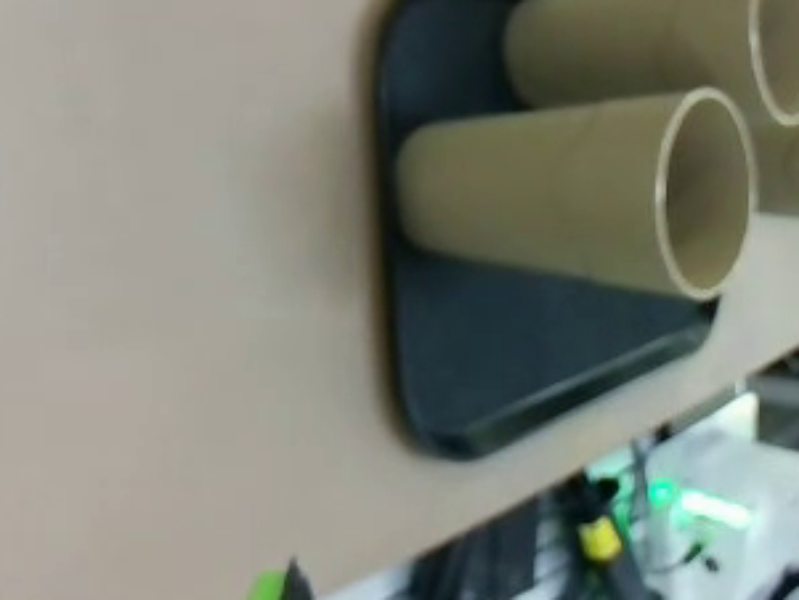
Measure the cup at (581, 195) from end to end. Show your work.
Physical size ≈ 16.6 cm
Edges: (399, 195), (752, 195)
Size in the image = 752 - 399 = 353 px
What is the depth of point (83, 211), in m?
0.347
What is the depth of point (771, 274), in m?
0.826
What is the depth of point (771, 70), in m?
0.500
